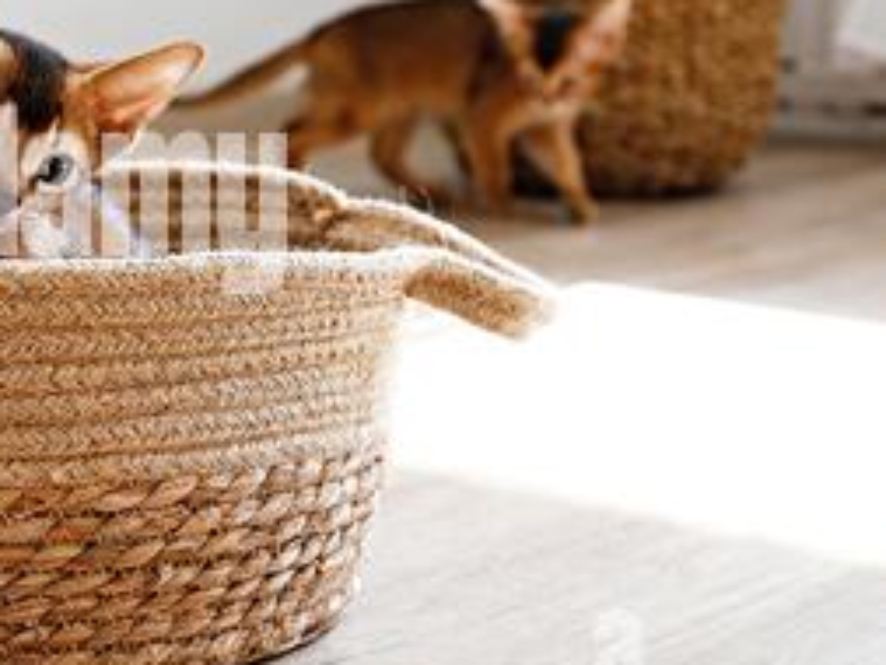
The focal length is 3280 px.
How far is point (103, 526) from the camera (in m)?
1.04
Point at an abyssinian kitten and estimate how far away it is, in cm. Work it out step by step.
Pixel: (453, 85)
Opposite edges: (187, 99), (597, 85)
Span in the image = √((597 − 187)² + (99 − 85)²) = 410 px
Physical span ≈ 25.1 cm
Depth = focal length × physical span ÷ span in the image = 3280 × 25.1 ÷ 410 = 200.8 cm
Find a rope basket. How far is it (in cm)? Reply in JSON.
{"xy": [15, 418], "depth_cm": 103.5}
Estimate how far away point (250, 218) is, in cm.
128.9
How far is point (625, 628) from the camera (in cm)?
112.8
